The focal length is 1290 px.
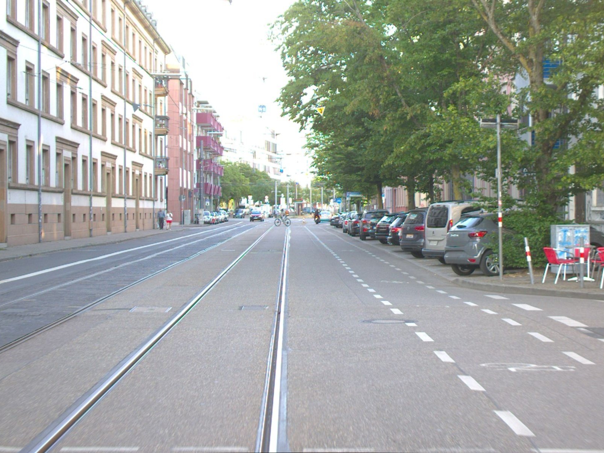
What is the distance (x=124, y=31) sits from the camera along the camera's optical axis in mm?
79190

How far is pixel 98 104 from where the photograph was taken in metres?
68.7

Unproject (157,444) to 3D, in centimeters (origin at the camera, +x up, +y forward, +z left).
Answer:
(-140, 835, 93)

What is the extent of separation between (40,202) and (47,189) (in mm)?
1903

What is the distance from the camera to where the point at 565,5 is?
92.3 ft

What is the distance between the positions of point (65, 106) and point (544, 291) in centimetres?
3805

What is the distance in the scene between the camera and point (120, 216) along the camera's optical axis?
77521mm

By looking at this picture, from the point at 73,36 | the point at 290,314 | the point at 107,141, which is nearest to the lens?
the point at 290,314

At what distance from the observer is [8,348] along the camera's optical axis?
14432 millimetres

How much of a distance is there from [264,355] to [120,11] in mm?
65892

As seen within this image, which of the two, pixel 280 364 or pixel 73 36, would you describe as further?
pixel 73 36

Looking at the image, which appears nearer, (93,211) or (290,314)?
(290,314)

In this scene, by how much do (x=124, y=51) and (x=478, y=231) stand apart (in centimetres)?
5160

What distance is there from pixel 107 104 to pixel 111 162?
333cm

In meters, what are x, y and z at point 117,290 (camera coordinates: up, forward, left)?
(-1.18, 23.91, 3.41)

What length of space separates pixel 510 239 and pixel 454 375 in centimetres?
1568

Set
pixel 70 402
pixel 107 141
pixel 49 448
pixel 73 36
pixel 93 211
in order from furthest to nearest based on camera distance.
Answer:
pixel 107 141 → pixel 93 211 → pixel 73 36 → pixel 70 402 → pixel 49 448

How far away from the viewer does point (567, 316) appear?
18.1 metres

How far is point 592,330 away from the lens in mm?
16293

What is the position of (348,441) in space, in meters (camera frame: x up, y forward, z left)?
(-1.40, 8.50, -0.30)

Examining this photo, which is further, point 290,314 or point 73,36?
point 73,36

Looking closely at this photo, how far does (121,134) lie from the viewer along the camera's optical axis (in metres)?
77.1

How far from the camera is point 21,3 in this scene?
50571 millimetres
